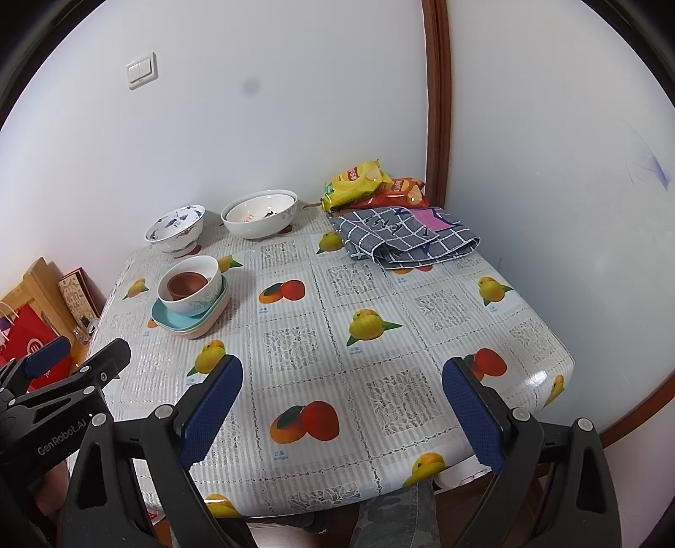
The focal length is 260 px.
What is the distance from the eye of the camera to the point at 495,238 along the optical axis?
23.58 inches

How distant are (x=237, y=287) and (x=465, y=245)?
45.8cm

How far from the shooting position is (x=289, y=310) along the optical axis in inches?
16.53

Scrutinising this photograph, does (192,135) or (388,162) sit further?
(388,162)

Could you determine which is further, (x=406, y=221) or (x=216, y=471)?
(x=406, y=221)

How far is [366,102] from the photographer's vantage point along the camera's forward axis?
1.928 feet

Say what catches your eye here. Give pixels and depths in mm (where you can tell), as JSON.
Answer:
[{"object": "blue-patterned footed bowl", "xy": [176, 228]}, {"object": "small brown bowl", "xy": [186, 283], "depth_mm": 398}, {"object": "folded checked cloth", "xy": [405, 240], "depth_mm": 505}, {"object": "large white bowl", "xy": [260, 219]}]

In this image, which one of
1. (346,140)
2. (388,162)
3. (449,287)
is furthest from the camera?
(388,162)

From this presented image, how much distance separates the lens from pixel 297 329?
1.272ft

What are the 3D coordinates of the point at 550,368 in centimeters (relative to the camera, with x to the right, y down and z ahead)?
(31.9, 12.4, 29.0)

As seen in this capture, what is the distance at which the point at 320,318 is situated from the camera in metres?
0.40

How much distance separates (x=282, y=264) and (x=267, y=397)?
283mm

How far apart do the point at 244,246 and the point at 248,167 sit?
239mm

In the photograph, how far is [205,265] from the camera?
42.3cm

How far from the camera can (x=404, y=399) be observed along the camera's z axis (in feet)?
0.97

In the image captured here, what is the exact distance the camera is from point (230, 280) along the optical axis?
0.48 metres

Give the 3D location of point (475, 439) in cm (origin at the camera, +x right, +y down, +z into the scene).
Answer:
(4.9, 5.6, 7.5)

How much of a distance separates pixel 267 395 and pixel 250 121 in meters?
0.64
